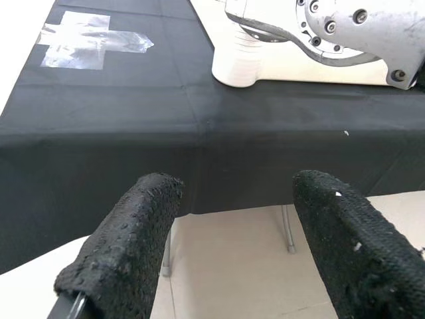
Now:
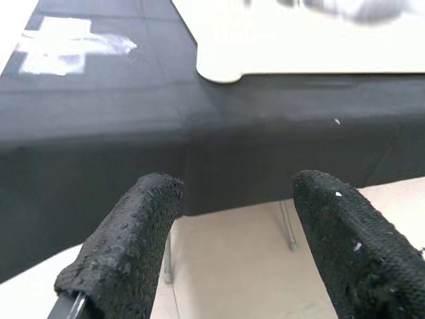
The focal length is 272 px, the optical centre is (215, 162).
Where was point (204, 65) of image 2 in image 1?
[219, 69]
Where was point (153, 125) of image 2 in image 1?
[168, 126]
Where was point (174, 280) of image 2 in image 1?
[172, 274]
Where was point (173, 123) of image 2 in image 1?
[188, 126]
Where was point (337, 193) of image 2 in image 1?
on the gripper
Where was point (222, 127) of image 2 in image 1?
[235, 131]
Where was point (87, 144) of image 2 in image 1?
[105, 141]
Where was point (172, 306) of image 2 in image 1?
[168, 299]
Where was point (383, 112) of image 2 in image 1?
[392, 125]
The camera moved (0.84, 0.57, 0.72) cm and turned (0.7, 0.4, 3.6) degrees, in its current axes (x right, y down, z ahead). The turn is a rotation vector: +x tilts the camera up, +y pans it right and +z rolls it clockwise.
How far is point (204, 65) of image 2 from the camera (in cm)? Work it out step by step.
In image 1: (219, 69)
Lens distortion: small
Corrected for the turn = (219, 69) rotated by (-0.7, -0.4, -3.6) degrees = (211, 73)
Parallax in y = 73 - 65 = 8 px, too small to triangulate
Depth by eye ≈ 28.5 cm
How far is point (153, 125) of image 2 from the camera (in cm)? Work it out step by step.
In image 1: (168, 126)
Lens distortion: small
Corrected for the turn = (168, 126) rotated by (-0.7, -0.4, -3.6) degrees = (164, 132)
Parallax in x = 164 - 153 = 11 px
Pixels from centre = 164 - 215 = -51 px
Depth = (focal length * move right - pixels from centre * move ahead) / parallax = (272 * 0.84 - (-51) * 0.72) / 11 = (228.48 - (-36.72)) / 11 = 265.2 / 11 = 24.1 cm
